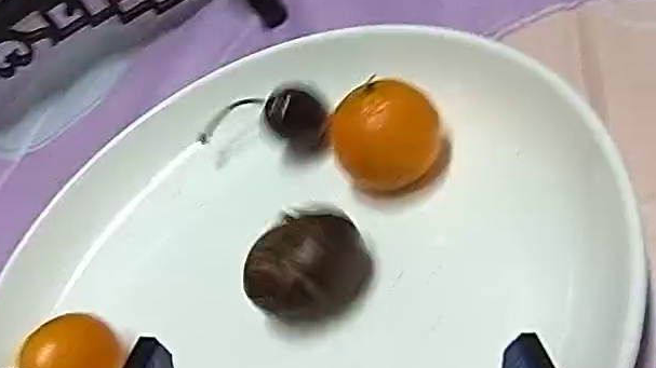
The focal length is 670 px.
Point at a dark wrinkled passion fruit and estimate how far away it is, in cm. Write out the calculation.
Pixel: (306, 272)
Edge pixels: (265, 311), (353, 223)
Size in pixels = sqrt((353 - 265)^2 + (311 - 223)^2) = 124 px
True size: about 4.1 cm
Distance from the camera = focal length * true size / size in pixels = 670 * 4.1 / 124 = 22.2 cm
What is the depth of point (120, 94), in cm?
43.1
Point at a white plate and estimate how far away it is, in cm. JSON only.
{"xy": [522, 237], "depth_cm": 20.8}
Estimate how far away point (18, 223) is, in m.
0.376
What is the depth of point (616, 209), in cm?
16.9
